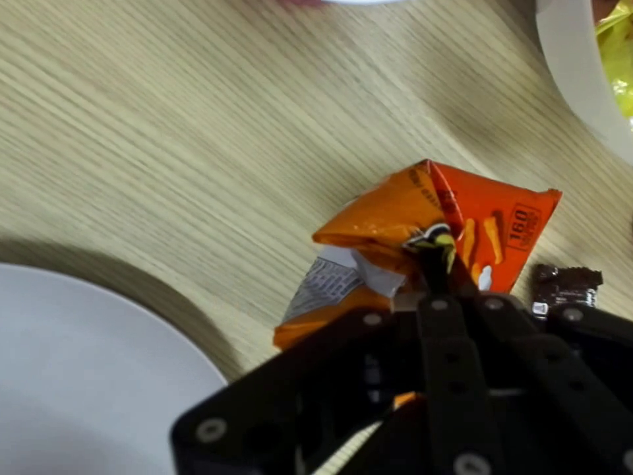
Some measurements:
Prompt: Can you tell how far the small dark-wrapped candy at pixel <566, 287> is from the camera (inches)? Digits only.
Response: 10.3

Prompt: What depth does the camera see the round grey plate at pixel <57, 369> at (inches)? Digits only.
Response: 10.1

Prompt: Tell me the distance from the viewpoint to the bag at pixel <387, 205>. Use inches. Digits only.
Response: 6.2

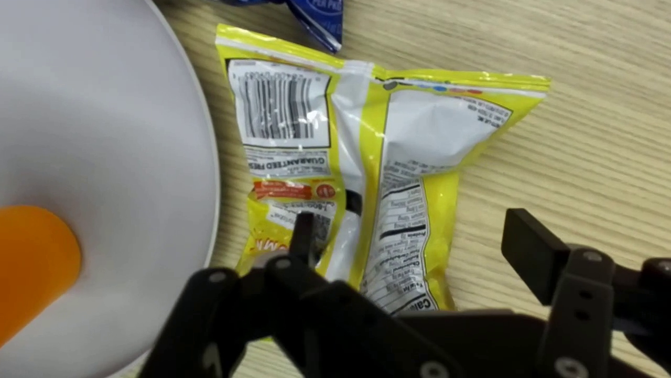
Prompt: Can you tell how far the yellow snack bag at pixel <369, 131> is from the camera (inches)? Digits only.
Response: 5.8

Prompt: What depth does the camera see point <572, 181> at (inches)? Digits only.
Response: 7.6

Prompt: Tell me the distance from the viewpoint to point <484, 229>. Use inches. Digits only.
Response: 7.9

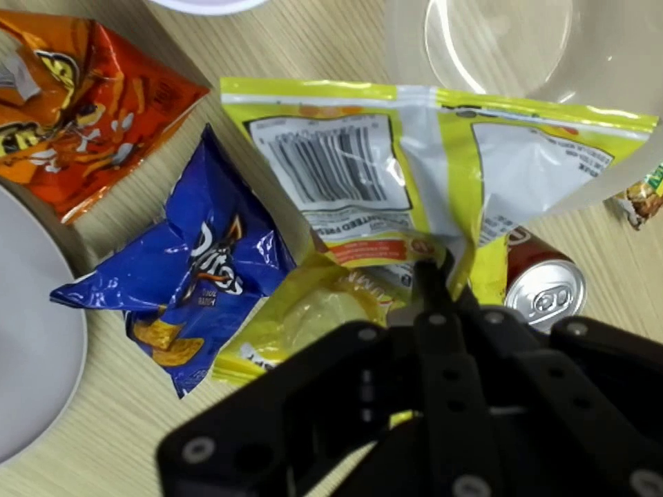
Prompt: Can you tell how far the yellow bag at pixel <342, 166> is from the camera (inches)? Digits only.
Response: 5.4

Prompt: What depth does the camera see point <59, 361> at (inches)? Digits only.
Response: 13.9

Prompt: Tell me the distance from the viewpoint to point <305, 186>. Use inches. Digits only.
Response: 5.7

